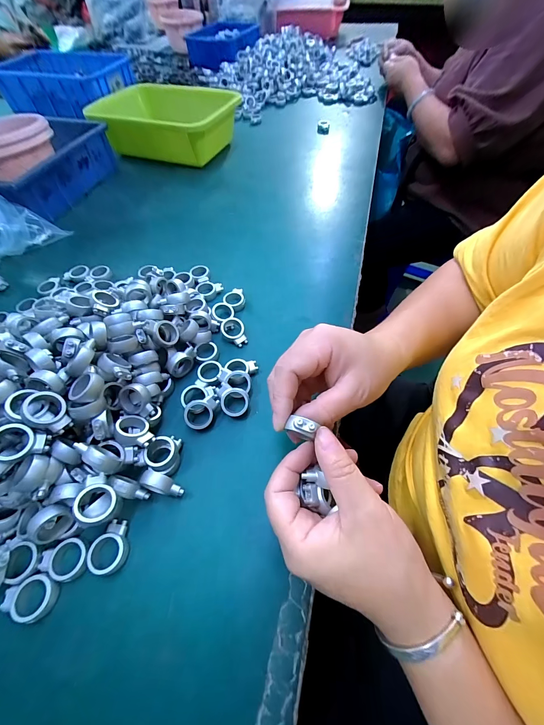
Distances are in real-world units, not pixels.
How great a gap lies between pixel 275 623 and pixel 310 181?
0.598 m

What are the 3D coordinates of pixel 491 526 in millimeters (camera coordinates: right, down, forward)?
(124, 93, 162)

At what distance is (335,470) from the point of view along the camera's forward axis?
0.568 ft

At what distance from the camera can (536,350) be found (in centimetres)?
16.6

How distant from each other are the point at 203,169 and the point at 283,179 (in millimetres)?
164

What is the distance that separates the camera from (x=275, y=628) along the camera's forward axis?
190mm

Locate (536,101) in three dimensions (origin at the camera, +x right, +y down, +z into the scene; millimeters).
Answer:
(483, -475, 524)

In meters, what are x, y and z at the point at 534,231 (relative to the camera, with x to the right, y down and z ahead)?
(0.178, -0.089, 0.194)

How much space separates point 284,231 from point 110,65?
81.4 centimetres

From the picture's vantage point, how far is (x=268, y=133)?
2.073ft

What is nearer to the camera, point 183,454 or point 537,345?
point 537,345

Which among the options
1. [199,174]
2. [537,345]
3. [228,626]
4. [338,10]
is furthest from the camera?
[338,10]

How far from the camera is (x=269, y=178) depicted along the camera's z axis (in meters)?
0.529

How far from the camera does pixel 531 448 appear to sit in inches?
6.18

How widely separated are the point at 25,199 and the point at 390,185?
31.91 inches

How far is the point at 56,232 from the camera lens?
0.448 m

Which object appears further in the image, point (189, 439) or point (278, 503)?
point (189, 439)

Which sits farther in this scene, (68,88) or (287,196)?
(68,88)

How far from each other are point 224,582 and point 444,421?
0.644ft

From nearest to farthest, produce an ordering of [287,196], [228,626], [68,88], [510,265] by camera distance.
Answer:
[228,626], [510,265], [287,196], [68,88]

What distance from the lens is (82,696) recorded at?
6.82 inches

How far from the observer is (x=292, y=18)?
90.7 cm

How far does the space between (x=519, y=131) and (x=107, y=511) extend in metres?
0.906
